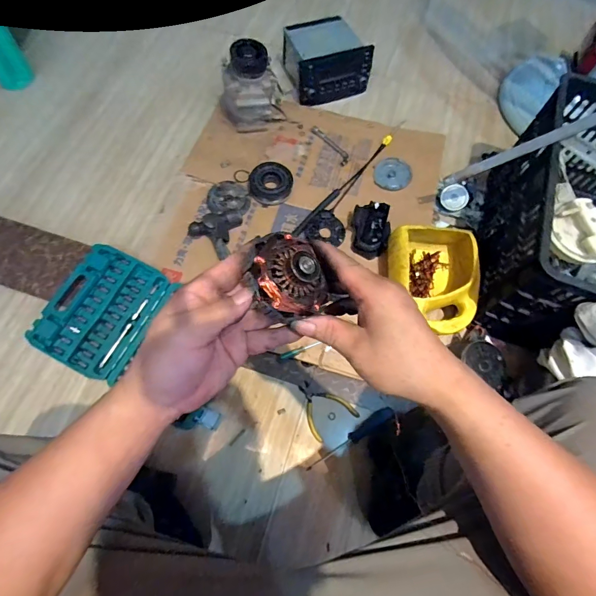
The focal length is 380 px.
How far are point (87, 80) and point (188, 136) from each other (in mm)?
376

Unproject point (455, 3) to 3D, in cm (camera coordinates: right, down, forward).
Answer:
(51.7, -96.5, 123.1)

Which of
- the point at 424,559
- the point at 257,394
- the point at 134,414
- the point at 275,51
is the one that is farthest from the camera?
the point at 275,51

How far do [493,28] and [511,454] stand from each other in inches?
61.52

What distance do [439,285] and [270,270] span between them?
0.652 m

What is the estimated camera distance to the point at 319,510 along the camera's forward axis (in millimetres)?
696

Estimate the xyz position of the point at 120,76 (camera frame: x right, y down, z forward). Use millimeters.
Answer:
(-518, -643, 1092)

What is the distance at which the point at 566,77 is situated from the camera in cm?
75.3

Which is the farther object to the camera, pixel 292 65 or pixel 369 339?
pixel 292 65

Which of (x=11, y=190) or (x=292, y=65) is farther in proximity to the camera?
(x=292, y=65)

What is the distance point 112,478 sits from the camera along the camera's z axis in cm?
26.4

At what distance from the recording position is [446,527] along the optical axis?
34.6cm

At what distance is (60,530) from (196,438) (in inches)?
19.00

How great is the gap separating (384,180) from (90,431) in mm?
893

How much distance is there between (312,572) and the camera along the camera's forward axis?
1.186 ft

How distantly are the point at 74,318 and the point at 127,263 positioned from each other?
15.6 cm

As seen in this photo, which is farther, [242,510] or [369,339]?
[242,510]

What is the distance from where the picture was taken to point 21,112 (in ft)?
3.414

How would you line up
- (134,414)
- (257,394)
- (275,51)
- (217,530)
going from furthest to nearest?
1. (275,51)
2. (257,394)
3. (217,530)
4. (134,414)

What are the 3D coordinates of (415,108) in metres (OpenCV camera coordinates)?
(0.346, -0.561, 1.110)

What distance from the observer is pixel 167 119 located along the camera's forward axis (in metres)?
1.038

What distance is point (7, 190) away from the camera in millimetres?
944

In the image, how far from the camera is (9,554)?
22.6cm
